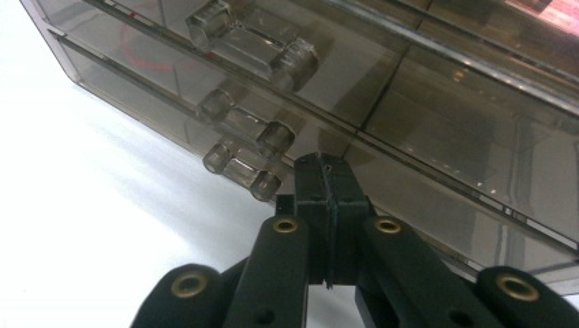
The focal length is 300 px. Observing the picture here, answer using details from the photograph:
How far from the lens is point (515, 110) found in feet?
0.213

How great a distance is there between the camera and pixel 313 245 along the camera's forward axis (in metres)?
0.077

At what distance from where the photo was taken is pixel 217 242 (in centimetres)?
13.5

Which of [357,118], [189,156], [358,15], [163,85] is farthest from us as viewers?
[189,156]

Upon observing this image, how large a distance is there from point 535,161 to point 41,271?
0.173m

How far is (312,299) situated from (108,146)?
4.89 inches

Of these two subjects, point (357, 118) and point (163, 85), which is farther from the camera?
point (163, 85)

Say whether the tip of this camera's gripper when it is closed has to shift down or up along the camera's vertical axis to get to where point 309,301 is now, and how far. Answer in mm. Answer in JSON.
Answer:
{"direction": "down", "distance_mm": 51}

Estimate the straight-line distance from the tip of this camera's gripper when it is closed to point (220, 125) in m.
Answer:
0.043

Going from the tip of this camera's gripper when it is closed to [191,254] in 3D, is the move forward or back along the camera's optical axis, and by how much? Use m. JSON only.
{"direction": "forward", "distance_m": 0.019}

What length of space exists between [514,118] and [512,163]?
0.014 m

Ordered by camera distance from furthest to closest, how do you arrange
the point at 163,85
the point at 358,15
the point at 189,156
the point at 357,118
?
the point at 189,156, the point at 163,85, the point at 357,118, the point at 358,15

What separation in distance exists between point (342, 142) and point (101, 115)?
0.450 feet

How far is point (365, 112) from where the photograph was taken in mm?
85

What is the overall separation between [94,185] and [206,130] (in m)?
0.061

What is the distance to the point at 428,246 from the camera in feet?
0.210

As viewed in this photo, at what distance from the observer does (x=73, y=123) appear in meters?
0.153

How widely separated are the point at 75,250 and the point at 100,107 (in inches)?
3.06

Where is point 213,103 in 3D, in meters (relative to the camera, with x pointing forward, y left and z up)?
(0.108, 0.027, 0.023)

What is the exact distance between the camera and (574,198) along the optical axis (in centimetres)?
7.3

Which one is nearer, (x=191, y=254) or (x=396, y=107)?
(x=396, y=107)

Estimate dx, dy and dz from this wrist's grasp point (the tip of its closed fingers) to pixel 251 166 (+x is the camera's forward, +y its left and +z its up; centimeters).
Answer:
(1.8, 2.5, 0.8)

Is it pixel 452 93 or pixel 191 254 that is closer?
pixel 452 93

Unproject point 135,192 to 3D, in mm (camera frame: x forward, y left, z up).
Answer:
(141, 73, -13)

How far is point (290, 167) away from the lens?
0.339ft

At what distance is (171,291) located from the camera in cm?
5.6

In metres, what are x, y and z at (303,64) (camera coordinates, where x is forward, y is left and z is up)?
(0.074, -0.004, 0.025)
